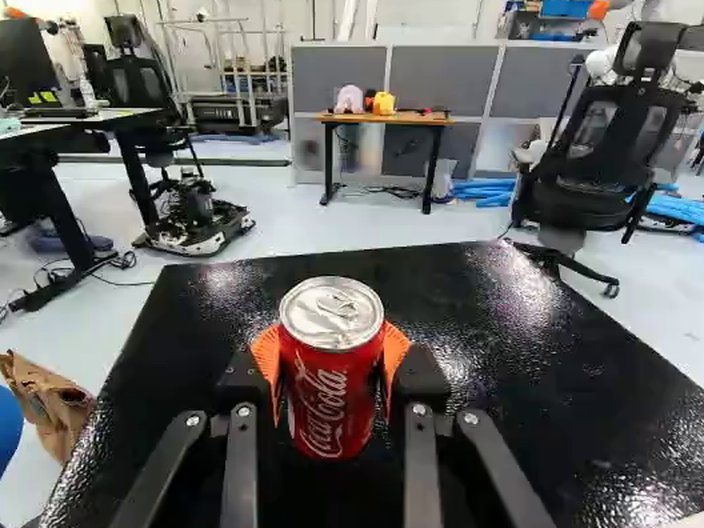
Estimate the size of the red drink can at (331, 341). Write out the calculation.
Real size ≈ 10.9 cm
Edges: (331, 276), (331, 459)
Size in pixels = 459 - 276 = 183 px
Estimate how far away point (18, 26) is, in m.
1.41
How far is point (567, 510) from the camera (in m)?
0.18
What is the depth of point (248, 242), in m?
2.22
